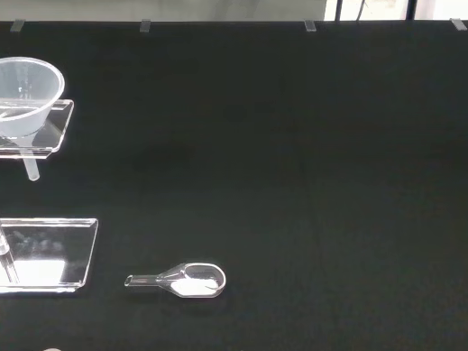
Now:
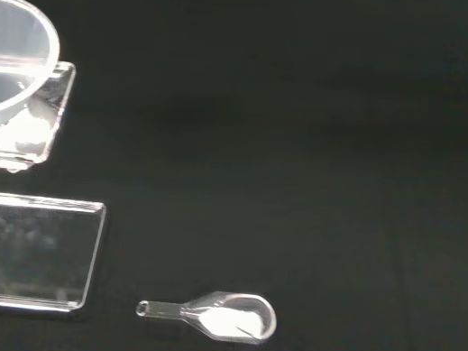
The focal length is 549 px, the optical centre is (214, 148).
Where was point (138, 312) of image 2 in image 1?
[125, 284]
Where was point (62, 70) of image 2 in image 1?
[65, 104]
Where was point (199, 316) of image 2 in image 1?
[170, 281]
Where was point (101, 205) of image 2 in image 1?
[95, 220]
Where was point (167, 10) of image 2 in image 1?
[138, 90]
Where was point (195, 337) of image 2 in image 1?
[168, 300]
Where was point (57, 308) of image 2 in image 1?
[65, 288]
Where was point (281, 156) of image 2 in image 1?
[228, 178]
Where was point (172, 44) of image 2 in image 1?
[143, 112]
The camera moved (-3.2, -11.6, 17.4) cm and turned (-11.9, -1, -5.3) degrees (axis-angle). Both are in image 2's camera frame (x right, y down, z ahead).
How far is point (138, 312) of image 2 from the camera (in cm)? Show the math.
In image 1: (125, 284)
Lens distortion: small
With the camera's turn undone = (125, 284) rotated by (11.9, 1, 5.3) degrees = (130, 159)
Shift in y = 159 - 312 = -153 px
Pixels from centre = 159 - 148 = 11 px
Depth = (focal length * move down - pixels from centre * move ahead) / shift = (549 * (-11.6) - 11 * 17.4) / (-153) = (-6368.4 - 191.4) / (-153) = -6559.8 / (-153) = 42.9 cm
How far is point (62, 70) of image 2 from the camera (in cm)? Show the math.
In image 1: (65, 104)
Lens distortion: small
With the camera's turn undone = (65, 104) rotated by (11.9, 1, 5.3) degrees = (80, -28)
Shift in y = -28 - 70 = -98 px
Pixels from centre = -28 - 148 = -176 px
Depth = (focal length * move down - pixels from centre * move ahead) / shift = (549 * (-11.6) - (-176) * 17.4) / (-98) = (-6368.4 - (-3062.4)) / (-98) = -3306 / (-98) = 33.7 cm
